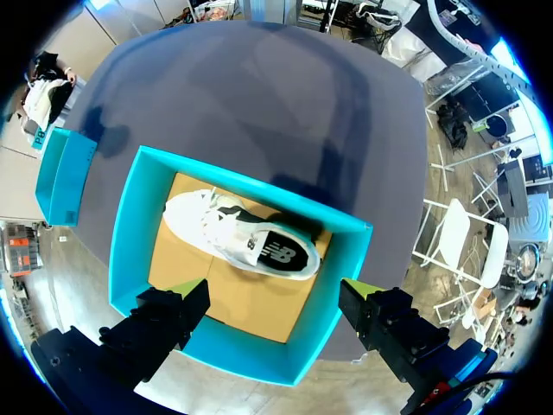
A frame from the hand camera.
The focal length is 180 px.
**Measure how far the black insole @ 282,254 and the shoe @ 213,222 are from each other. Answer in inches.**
5.0

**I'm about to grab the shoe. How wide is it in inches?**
3.2

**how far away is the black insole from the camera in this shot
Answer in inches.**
12.0

